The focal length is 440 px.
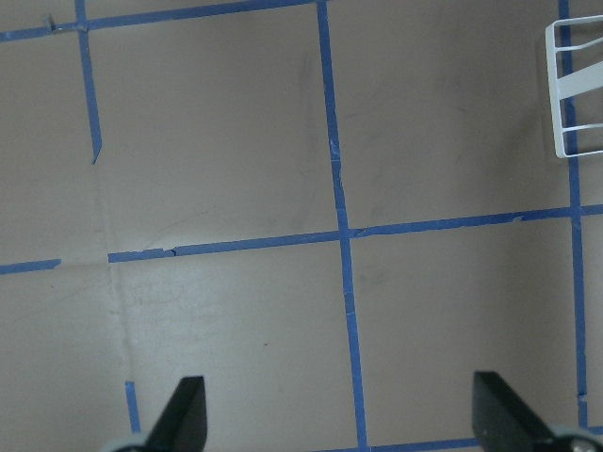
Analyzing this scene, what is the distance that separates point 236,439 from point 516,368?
1.020 feet

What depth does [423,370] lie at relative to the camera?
46.6 cm

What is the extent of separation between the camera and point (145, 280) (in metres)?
0.464

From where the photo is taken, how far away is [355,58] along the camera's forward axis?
0.436m

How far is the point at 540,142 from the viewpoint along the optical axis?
1.442 ft

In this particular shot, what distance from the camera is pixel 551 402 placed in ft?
1.529

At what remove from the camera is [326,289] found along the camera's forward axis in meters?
0.460

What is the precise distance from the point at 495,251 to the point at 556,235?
0.210 ft

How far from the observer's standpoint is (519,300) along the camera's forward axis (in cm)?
45.6

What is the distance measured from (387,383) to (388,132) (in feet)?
0.868

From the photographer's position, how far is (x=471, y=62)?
1.422 feet

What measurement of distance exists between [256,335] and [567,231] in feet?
1.114

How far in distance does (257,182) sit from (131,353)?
230 millimetres

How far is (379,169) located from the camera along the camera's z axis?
1.464ft

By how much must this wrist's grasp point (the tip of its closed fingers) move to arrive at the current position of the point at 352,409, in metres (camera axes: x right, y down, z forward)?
(0.041, 0.140, 0.312)

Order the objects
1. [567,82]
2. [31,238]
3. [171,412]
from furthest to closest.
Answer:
[31,238], [567,82], [171,412]

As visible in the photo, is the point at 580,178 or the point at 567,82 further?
the point at 580,178

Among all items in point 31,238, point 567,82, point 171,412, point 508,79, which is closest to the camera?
point 171,412

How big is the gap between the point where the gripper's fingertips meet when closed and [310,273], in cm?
29.9

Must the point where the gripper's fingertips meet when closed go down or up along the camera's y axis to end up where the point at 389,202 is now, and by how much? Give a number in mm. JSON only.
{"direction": "up", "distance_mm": 81}

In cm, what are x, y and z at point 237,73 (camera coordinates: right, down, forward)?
(-6.6, -15.3, 44.1)

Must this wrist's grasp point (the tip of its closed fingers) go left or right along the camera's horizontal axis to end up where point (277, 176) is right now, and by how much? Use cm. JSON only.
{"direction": "left", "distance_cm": 3.8}

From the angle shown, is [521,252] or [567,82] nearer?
[567,82]

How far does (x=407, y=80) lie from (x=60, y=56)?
1.152 ft

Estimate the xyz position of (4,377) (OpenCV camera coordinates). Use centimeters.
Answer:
(-32.9, 16.6, 47.8)

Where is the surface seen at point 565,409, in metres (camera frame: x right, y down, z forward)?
(0.281, 0.196, 0.466)

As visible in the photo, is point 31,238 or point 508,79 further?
point 31,238
